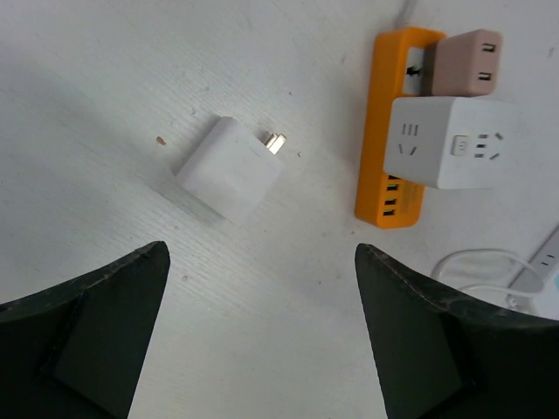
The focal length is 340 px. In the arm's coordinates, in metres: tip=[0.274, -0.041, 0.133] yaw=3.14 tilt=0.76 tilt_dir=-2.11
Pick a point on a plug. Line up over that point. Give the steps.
Plug: at (231, 170)
Going straight down, the gripper lands at: (207, 207)
Gap right in the image ~ 0.017 m
Gap up in the image ~ 0.023 m
Image right, in the arm's axes = (cos(yaw), sin(yaw)) = (cos(3.14), sin(3.14)) = (-1.000, 0.002)
Image up, in the arm's axes = (-sin(yaw), cos(yaw)) = (-0.002, -1.000)
Move = gap right * image right + gap up * image up = 0.017 * (-1.000, 0.002) + 0.023 * (-0.002, -1.000) = (-0.017, -0.023) m
New position = tip + move = (0.274, -0.041) + (-0.017, -0.023) = (0.257, -0.064) m
Length of the move = sqrt((-0.017)**2 + (-0.023)**2) = 0.029 m
Lined up before moving (within 0.02 m)? 0.029 >= 0.02, so no
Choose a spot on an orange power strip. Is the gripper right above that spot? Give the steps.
Orange power strip: at (389, 202)
Going straight down, the gripper lands at: (207, 207)
Gap right in the image ~ 0.156 m
Gap up in the image ~ -0.012 m
Image right, in the arm's axes = (cos(yaw), sin(yaw)) = (cos(3.14), sin(3.14)) = (-1.000, 0.002)
Image up, in the arm's axes = (-sin(yaw), cos(yaw)) = (-0.002, -1.000)
Move = gap right * image right + gap up * image up = 0.156 * (-1.000, 0.002) + (-0.012) * (-0.002, -1.000) = (-0.156, 0.012) m
New position = tip + move = (0.274, -0.041) + (-0.156, 0.012) = (0.118, -0.029) m
Length of the move = sqrt((-0.156)**2 + 0.012**2) = 0.156 m
Lined up (within 0.02 m)? 0.156 >= 0.02, so no
